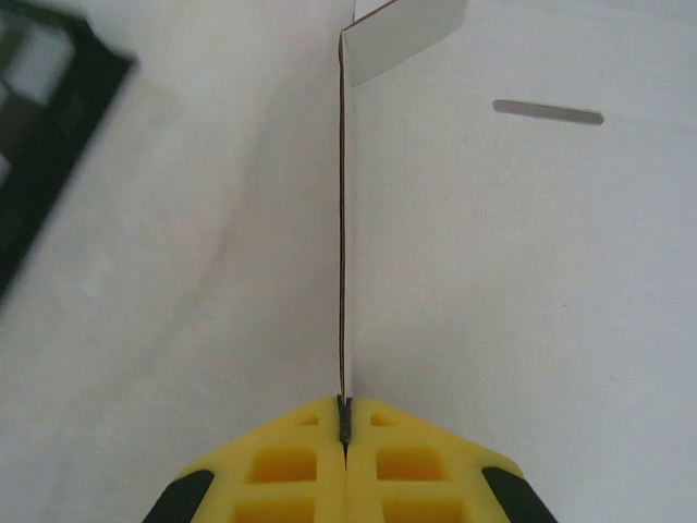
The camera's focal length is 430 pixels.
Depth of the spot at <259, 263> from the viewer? 0.224 meters
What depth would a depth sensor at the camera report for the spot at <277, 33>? 0.257 meters
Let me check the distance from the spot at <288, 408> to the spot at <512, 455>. 0.099 meters
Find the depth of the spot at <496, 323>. 0.177 meters
